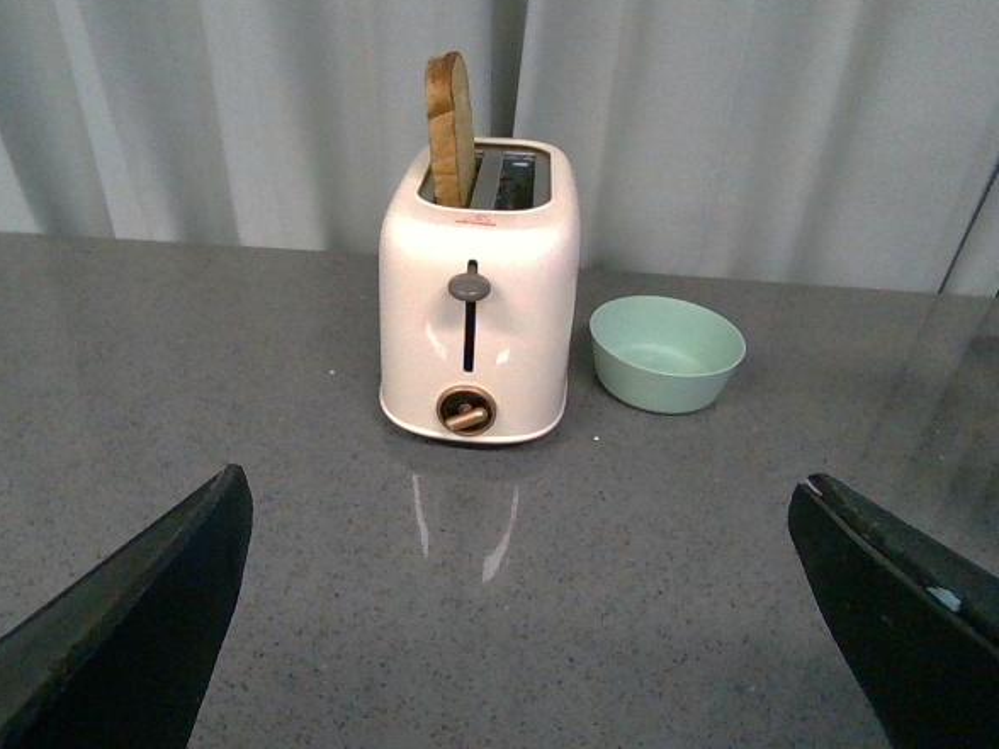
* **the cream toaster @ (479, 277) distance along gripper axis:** 28 cm
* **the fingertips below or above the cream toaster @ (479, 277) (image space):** below
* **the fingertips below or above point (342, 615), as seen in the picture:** above
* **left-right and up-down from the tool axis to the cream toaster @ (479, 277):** right 1 cm; down 9 cm
